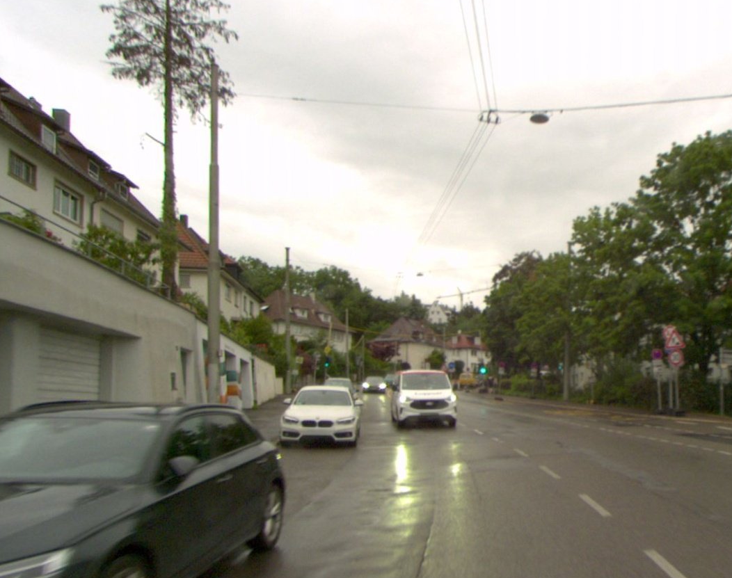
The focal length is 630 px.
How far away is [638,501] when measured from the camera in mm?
7823

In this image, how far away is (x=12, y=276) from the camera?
1103 cm

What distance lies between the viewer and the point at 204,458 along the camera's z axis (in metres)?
5.63

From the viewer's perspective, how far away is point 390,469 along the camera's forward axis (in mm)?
12345

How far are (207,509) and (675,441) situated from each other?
44.0 feet

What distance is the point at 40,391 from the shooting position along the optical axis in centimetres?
1261

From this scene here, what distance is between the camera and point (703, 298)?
24896mm

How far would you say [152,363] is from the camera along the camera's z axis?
15587mm

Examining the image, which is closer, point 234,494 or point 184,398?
point 234,494

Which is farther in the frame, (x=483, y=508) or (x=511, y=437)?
(x=511, y=437)

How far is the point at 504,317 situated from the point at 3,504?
57.0 metres

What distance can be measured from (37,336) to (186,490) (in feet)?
28.7

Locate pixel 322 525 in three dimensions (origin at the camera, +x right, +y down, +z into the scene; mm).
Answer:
(-504, 2920, 7883)

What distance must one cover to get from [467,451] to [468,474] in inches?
133

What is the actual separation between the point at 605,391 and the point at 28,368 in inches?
1120

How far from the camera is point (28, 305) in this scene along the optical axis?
11.3 metres

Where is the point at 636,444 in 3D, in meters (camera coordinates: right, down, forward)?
(6.67, 3.78, 14.33)

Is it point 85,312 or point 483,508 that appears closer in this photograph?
point 483,508

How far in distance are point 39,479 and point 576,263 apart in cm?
3539

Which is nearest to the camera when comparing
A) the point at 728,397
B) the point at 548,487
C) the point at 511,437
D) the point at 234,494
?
the point at 234,494

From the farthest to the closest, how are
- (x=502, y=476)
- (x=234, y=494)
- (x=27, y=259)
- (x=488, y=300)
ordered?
(x=488, y=300) → (x=27, y=259) → (x=502, y=476) → (x=234, y=494)

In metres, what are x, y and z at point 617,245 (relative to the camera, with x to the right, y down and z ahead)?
(11.24, -2.06, 27.09)

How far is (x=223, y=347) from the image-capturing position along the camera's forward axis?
75.1ft
